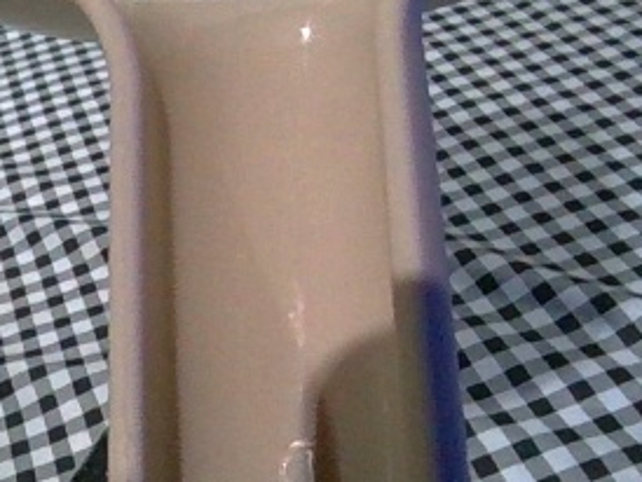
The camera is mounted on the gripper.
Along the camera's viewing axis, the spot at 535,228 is 0.572 m out.
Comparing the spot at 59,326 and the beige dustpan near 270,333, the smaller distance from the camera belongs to the beige dustpan near 270,333.
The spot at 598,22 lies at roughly 0.746 m from the camera.
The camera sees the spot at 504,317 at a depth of 0.523 m.
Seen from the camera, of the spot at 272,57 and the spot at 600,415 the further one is the spot at 600,415.
